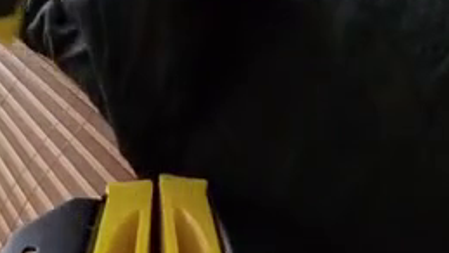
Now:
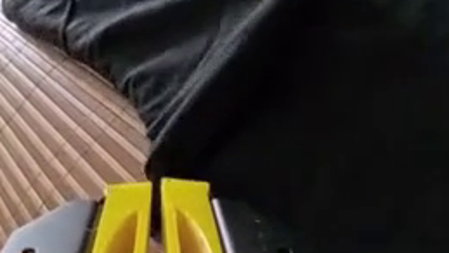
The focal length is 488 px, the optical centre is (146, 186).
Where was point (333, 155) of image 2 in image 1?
[282, 142]
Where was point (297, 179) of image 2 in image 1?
[248, 171]
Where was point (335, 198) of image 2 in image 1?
[286, 192]
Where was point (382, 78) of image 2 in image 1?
[332, 49]
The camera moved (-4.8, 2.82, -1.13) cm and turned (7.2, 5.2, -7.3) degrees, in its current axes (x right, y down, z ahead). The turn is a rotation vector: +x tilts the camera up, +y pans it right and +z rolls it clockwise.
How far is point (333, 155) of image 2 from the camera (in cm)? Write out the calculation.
Same point in image 1: (282, 142)
Lens distortion: too large to triangulate
Depth by eye ≈ 21.9 cm
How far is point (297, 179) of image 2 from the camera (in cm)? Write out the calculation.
Same point in image 1: (248, 171)
Lens distortion: small
Without the rotation = (248, 171) rotated by (-7.2, -5.2, 7.3) degrees = (200, 242)
Parallax in x = 200 - 297 = -97 px
Pixels from centre = 200 - 146 = 54 px
Depth = (focal length * move right - pixels from centre * move ahead) / parallax = (488 * (-4.8) - 54 * (-1.13)) / (-97) = (-2342.4 - (-61.02)) / (-97) = -2281.38 / (-97) = 23.5 cm
